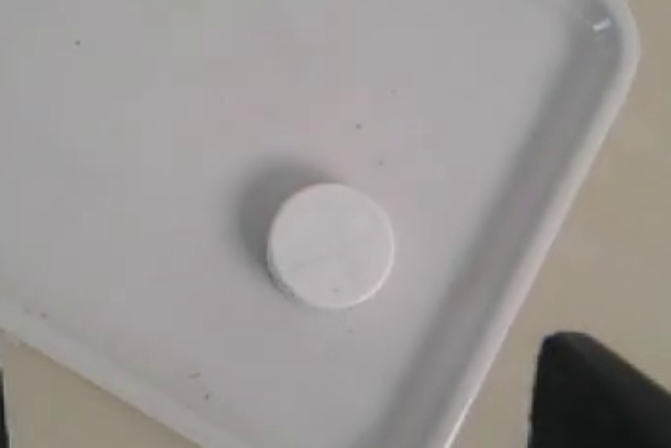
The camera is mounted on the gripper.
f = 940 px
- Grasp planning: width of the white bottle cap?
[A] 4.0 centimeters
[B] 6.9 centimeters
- A
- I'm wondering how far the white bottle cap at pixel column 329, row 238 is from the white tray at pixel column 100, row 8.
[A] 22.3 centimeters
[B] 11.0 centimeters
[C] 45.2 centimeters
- B
